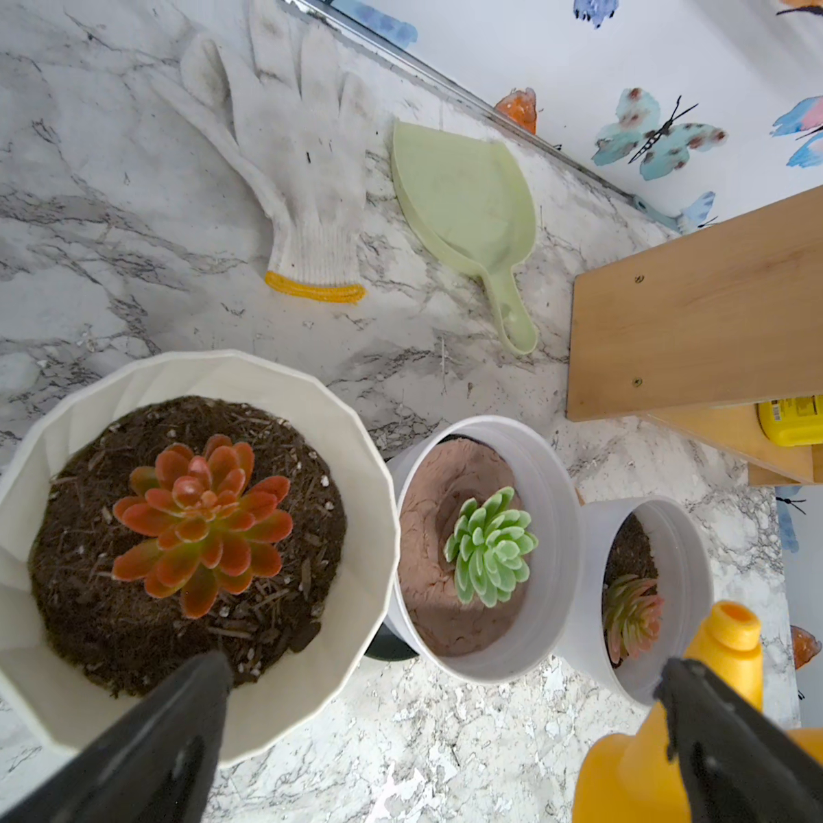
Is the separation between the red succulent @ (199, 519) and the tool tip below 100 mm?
No.
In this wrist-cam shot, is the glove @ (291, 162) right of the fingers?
No.
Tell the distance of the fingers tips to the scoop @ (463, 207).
roughly 396 mm
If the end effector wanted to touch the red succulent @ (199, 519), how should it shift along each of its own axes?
Left by 95 mm; down by 25 mm; forward by 81 mm.
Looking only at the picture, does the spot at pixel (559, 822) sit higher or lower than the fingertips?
Lower.
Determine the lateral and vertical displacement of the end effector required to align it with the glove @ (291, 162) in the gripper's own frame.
Left by 106 mm; up by 92 mm.
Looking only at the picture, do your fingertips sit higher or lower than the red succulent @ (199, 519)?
Lower.
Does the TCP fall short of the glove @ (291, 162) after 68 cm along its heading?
No.
